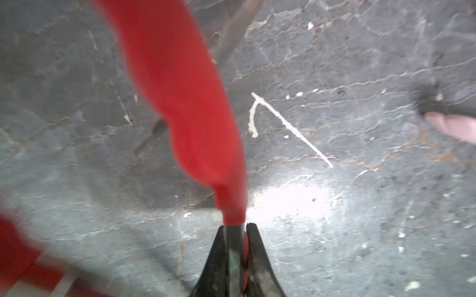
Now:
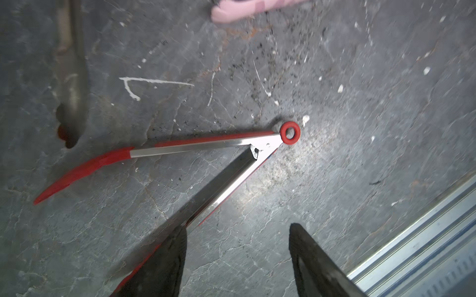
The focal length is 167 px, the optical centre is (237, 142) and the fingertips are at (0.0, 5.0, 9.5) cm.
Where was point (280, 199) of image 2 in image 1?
out of view
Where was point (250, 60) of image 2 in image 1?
[415, 184]
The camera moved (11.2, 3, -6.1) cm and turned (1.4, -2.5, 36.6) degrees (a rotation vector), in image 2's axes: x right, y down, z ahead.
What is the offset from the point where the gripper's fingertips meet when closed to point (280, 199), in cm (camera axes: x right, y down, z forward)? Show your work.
Same point in image 1: out of view, so can't triangulate
Depth by eye: about 19.9 cm
Right of the camera: about 5.1 cm
Down from the camera: about 6.5 cm
Offset = (right, down, depth) - fingertips = (5.1, 6.5, 19.9) - (0.0, 5.0, 9.5) = (5.1, 1.5, 10.4) cm
If I closed now, would that point be between the fingertips? no
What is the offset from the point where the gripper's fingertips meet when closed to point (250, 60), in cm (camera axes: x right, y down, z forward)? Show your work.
Same point in image 1: (415, 184)
Lens distortion: small
Without the rotation = (415, 184) rotated by (-1.4, 2.5, -36.6) degrees = (421, 68)
Disparity in x = 421 - 250 = 171 px
Pixels from centre = 421 - 237 = 184 px
Depth = (focal length * move right - pixels from centre * move ahead) / disparity = (167 * 11.2 - 184 * (-6.1)) / 171 = (1870.4 - (-1122.4)) / 171 = 2992.8 / 171 = 17.5 cm
Right of the camera: about 1.3 cm
Down from the camera: about -8.1 cm
Offset = (right, down, depth) - fingertips = (1.3, -8.1, 17.5) - (0.0, 5.0, 9.5) = (1.3, -13.1, 8.0) cm
If I closed now, would that point be between the fingertips? no
